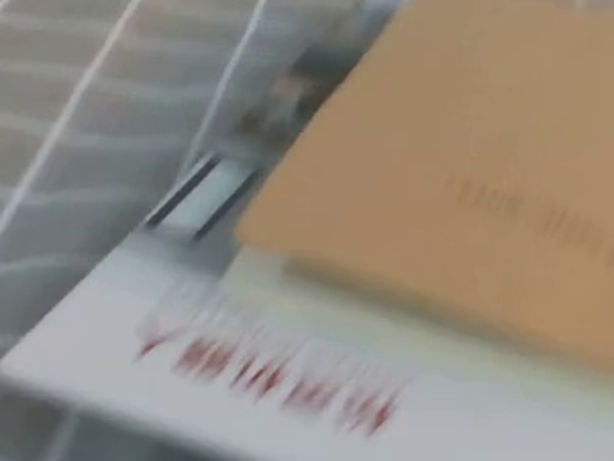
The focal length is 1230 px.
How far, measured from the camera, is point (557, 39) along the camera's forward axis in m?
0.414

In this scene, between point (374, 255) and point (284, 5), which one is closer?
point (374, 255)

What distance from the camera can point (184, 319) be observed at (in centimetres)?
29.7

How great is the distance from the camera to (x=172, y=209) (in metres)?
0.335

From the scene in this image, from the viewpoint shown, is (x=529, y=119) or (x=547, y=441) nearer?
(x=547, y=441)

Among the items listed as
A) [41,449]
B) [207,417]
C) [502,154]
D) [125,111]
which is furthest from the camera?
[125,111]

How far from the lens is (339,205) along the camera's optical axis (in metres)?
0.314

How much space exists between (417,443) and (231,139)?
132 millimetres

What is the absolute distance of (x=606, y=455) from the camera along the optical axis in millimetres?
272

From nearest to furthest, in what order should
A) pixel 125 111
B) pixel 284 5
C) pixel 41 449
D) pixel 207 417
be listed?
1. pixel 207 417
2. pixel 41 449
3. pixel 125 111
4. pixel 284 5

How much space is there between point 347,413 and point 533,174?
0.102 metres

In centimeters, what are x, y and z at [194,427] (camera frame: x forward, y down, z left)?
(26.9, 4.3, 2.4)

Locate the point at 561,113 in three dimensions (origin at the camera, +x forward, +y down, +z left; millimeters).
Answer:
(373, -36, -78)

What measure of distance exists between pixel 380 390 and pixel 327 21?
0.878 feet

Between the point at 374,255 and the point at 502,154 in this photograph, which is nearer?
the point at 374,255

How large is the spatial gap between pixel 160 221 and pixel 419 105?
8.6 cm

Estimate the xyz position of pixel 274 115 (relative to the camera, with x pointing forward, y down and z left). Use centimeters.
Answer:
(38.0, -3.5, 1.0)

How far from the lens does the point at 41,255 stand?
0.366 meters

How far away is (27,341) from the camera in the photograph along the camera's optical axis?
0.947ft

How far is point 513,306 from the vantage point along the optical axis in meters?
0.293

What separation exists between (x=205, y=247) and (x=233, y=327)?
33mm

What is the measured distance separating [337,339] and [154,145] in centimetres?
15.0

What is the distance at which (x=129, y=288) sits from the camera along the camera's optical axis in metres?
0.305
